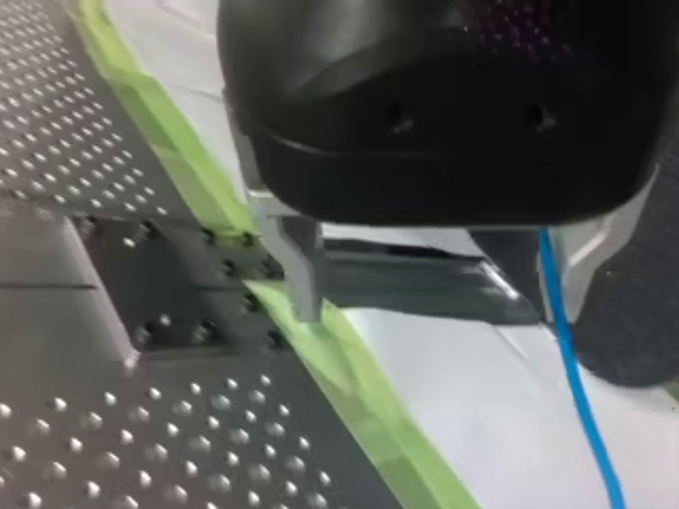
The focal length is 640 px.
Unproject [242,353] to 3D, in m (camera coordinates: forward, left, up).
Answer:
(0.336, 0.050, -0.051)

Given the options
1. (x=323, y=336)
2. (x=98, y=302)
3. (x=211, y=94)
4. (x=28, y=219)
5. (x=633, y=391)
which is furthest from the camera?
(x=211, y=94)

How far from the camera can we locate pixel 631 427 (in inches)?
19.44

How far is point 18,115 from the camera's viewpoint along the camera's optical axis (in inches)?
16.38

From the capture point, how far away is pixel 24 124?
412 mm

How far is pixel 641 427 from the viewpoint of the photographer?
504 mm

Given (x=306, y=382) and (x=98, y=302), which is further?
(x=306, y=382)

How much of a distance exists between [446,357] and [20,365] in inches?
10.42

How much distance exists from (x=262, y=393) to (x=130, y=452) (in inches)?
3.01

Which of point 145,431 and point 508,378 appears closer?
point 145,431

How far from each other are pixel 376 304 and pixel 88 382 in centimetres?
21.5

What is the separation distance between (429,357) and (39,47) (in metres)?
0.371

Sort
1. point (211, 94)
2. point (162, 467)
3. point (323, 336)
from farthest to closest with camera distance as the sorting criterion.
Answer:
1. point (211, 94)
2. point (323, 336)
3. point (162, 467)

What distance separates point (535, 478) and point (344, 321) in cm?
14.9

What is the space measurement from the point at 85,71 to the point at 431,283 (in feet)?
1.035

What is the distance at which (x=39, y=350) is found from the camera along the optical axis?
10.92 inches

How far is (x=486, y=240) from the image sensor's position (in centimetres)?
64.7

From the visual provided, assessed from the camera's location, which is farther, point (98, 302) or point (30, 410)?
point (98, 302)

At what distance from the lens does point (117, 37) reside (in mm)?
605

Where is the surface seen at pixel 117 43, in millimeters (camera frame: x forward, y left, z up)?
(593, 195, 186)

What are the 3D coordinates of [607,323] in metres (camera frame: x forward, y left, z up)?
(0.515, -0.220, -0.056)

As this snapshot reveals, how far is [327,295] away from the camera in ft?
1.383

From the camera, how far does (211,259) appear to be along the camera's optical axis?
0.393m
